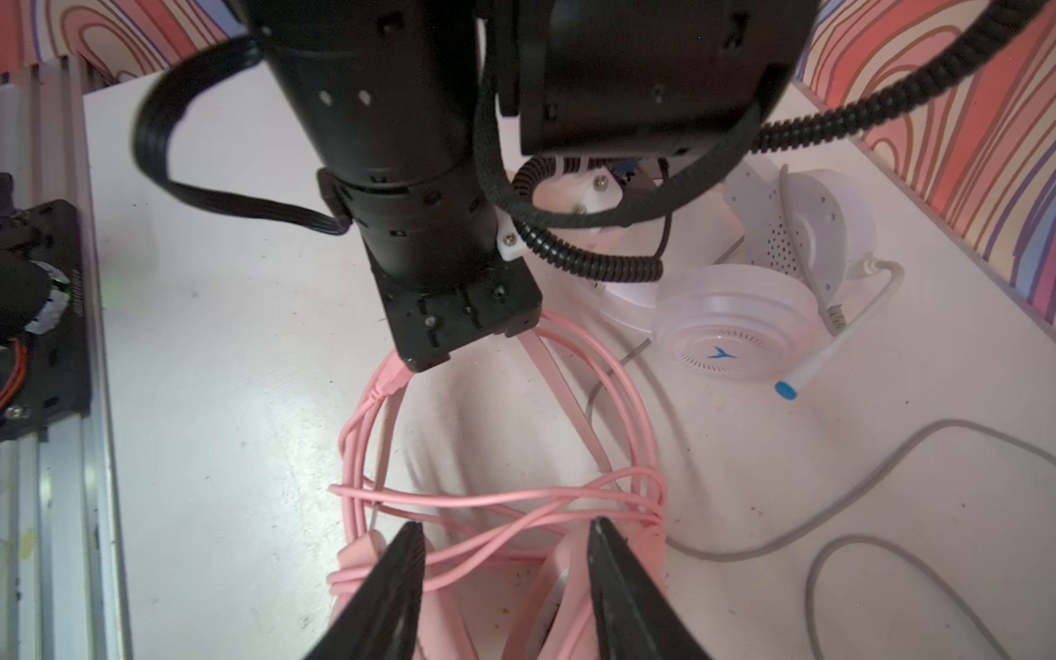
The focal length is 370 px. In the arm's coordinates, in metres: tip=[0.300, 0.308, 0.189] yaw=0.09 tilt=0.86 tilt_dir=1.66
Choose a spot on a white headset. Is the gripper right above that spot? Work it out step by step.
White headset: pixel (727, 331)
Going straight down, the gripper lands at: (500, 511)
Gap right in the image: about 0.134 m
Gap up in the image: about 0.093 m
Image right, in the arm's axes = (cos(yaw), sin(yaw)) = (cos(0.09), sin(0.09)) = (0.996, 0.090)
Image up, in the arm's axes = (-sin(yaw), cos(yaw)) = (-0.090, 0.996)
Move = gap right * image right + gap up * image up = 0.134 * (0.996, 0.090) + 0.093 * (-0.090, 0.996) = (0.125, 0.105) m
Target = tip + move = (0.300, 0.308) + (0.125, 0.105) = (0.425, 0.413) m
Distance to move = sqrt(0.125^2 + 0.105^2) = 0.163 m
Lined up (within 0.02 m)? 0.163 >= 0.02, so no
